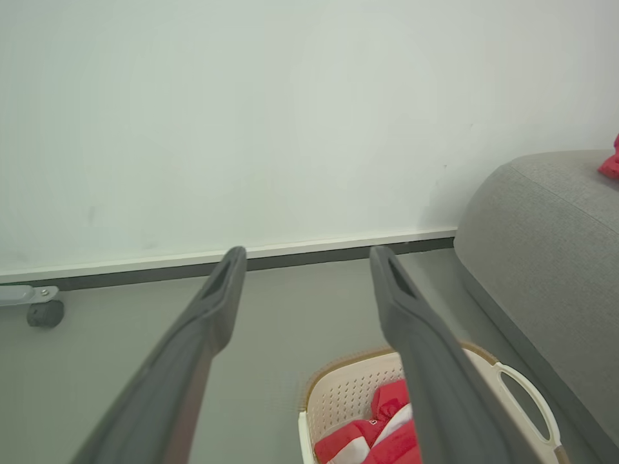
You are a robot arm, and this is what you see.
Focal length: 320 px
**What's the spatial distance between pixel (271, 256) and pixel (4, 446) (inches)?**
22.7 inches

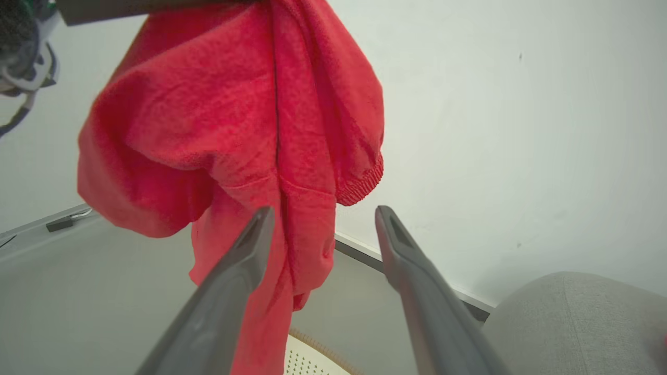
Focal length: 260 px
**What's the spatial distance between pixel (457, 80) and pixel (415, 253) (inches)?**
20.1 inches

